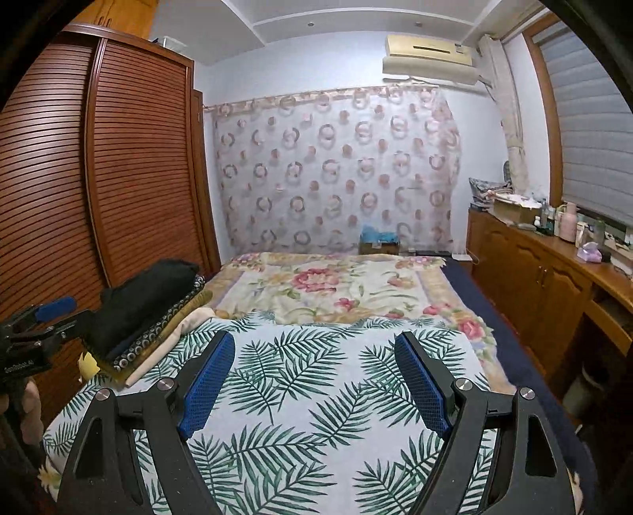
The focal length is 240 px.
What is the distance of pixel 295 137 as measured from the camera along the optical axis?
6.092ft

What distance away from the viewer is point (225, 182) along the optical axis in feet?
6.822

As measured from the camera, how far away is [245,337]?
16.38 inches

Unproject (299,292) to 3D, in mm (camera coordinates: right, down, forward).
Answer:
(-71, 103, 1124)

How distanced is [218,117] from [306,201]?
3.870ft

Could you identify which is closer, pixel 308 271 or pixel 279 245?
pixel 308 271

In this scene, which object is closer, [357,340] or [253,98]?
[357,340]

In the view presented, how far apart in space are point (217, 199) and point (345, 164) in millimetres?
1218

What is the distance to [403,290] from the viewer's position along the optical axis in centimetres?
107.6

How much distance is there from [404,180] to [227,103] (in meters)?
1.743

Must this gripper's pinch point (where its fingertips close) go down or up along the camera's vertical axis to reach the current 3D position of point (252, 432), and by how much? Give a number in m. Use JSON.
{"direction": "down", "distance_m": 0.155}

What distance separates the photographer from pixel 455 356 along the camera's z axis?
0.322 m

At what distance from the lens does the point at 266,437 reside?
233 millimetres

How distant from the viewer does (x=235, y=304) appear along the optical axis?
103.3cm

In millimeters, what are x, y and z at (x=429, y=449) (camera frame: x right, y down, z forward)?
(127, 197, 196)

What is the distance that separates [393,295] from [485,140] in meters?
1.809

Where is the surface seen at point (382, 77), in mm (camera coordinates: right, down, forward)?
(569, -1617, 1528)

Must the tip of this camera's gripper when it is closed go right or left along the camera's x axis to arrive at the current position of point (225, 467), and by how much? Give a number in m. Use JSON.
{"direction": "left", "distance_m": 0.098}

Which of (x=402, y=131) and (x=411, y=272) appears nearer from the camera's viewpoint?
(x=411, y=272)

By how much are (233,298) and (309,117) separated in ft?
5.262

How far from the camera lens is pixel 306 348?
0.385 metres

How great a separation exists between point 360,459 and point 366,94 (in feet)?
7.266

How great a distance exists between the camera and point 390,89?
61.62 inches

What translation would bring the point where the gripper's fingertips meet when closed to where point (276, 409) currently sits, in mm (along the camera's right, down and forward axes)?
(-50, 140, 145)

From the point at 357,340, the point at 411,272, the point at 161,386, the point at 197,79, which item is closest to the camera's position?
the point at 161,386

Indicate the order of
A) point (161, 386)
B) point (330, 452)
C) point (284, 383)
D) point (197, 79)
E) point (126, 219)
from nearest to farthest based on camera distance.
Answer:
point (161, 386), point (330, 452), point (284, 383), point (126, 219), point (197, 79)

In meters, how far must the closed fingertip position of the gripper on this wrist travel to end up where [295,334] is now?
0.302
